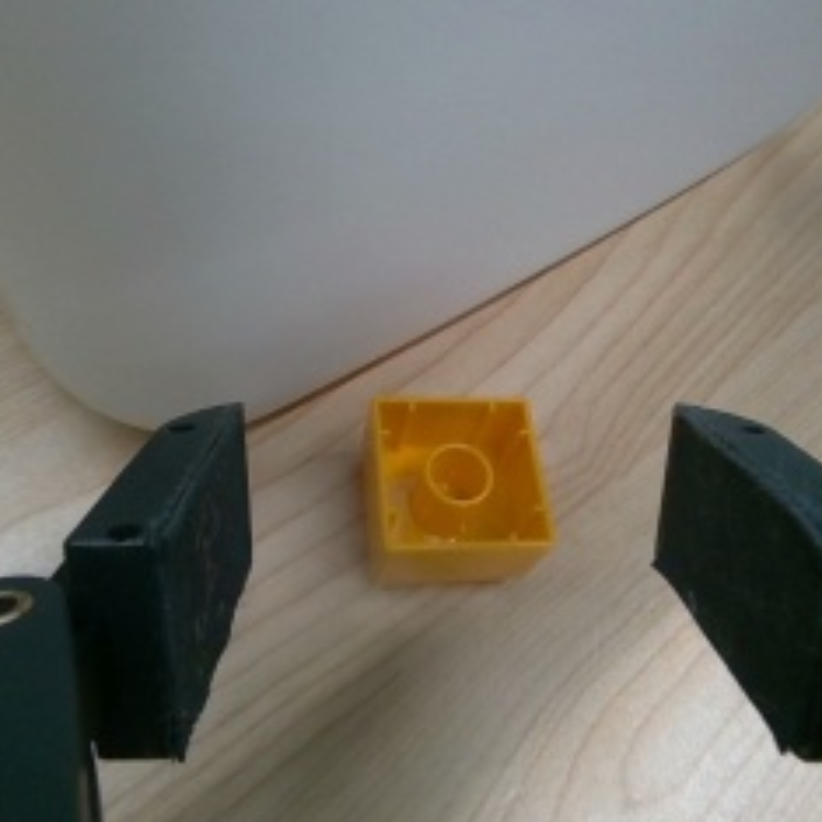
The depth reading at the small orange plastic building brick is 6 inches.
